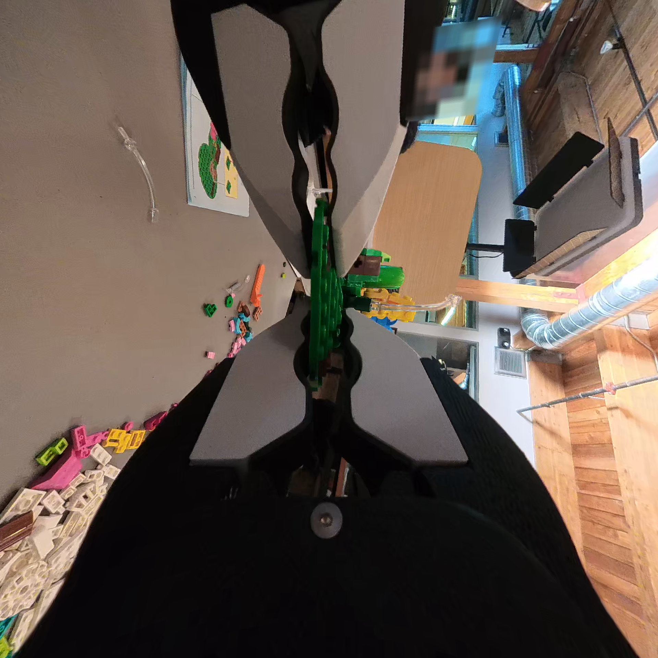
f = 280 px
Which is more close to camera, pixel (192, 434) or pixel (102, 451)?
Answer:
pixel (192, 434)
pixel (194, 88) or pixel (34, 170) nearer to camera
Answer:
pixel (34, 170)
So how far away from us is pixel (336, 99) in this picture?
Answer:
approx. 9.2 cm
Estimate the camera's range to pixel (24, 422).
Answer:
approx. 17.4 cm
